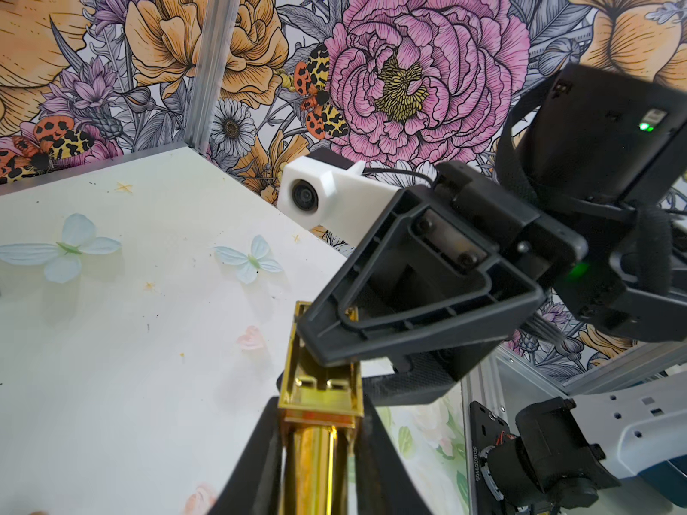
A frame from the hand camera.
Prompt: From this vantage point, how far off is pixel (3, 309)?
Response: roughly 26.8 centimetres

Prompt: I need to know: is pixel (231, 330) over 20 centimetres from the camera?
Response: yes

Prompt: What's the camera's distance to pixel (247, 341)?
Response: roughly 38.4 centimetres

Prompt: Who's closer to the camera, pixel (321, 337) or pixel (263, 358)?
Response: pixel (321, 337)

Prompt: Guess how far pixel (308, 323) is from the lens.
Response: roughly 9.1 centimetres

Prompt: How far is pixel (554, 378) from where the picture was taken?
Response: roughly 73.6 centimetres

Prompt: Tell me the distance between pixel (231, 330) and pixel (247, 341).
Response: roughly 2.6 centimetres

